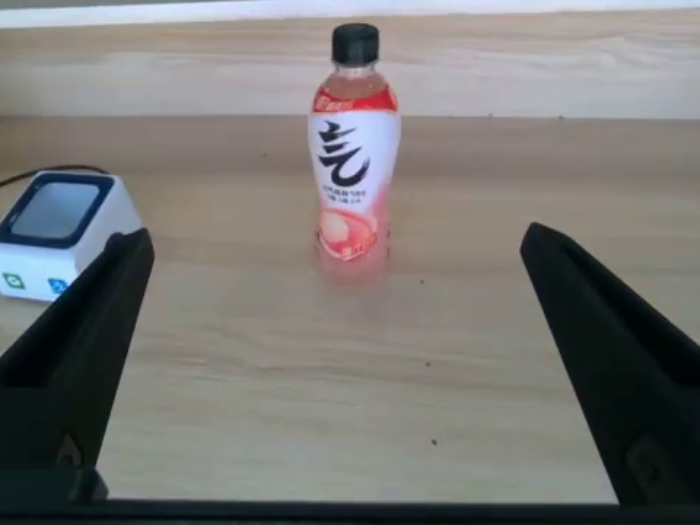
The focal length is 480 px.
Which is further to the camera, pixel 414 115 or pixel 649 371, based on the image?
pixel 414 115

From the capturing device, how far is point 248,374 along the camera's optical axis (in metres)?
0.34

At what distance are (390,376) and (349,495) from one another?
3.36 inches

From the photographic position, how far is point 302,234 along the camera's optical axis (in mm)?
440

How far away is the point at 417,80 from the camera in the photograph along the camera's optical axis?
54.5 centimetres

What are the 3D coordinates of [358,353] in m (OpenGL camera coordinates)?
(0.004, -0.068, -0.354)

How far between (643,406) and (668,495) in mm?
13

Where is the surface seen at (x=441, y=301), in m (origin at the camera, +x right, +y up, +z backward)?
(0.071, -0.031, -0.389)

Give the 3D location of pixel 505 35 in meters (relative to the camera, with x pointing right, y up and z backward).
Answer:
(0.158, 0.234, -0.506)

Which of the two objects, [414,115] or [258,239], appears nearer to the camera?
[258,239]

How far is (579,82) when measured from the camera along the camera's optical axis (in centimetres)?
55.3

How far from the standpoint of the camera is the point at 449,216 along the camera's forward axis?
45.9cm

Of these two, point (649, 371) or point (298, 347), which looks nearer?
point (649, 371)

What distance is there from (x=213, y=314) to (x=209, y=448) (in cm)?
11.0

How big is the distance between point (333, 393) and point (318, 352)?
0.113ft

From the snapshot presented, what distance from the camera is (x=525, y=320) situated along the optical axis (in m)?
0.38

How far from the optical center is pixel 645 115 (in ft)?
1.93

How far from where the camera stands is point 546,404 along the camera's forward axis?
333mm

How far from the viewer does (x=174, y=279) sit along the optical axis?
0.40 m

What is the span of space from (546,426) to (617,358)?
0.26 meters

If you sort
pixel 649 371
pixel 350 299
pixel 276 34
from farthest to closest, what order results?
1. pixel 276 34
2. pixel 350 299
3. pixel 649 371

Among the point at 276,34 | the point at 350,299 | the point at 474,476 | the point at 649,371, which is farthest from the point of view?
the point at 276,34

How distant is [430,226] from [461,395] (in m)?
0.17
